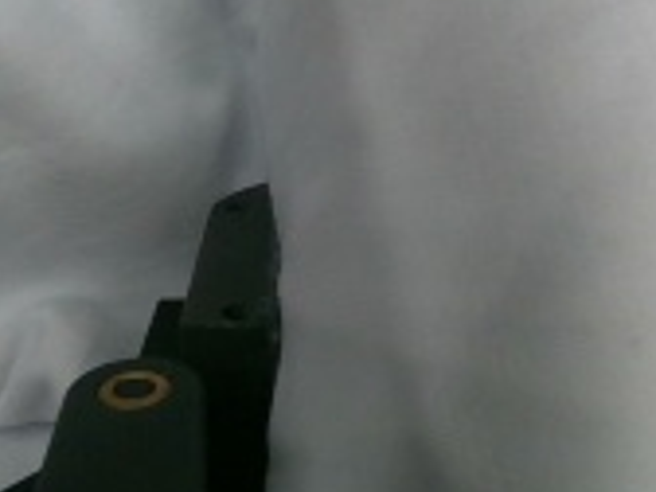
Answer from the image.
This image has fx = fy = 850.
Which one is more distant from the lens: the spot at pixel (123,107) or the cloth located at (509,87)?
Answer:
The spot at pixel (123,107), by depth.
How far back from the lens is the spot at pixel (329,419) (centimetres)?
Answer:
I'd say 7.0 cm.
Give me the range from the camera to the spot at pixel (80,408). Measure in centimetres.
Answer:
7.1 cm from the camera.
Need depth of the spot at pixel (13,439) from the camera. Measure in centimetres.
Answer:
That's 9.9 cm.
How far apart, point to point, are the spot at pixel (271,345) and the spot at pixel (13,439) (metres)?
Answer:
It's about 0.040 m.
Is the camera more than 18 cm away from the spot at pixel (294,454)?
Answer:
no
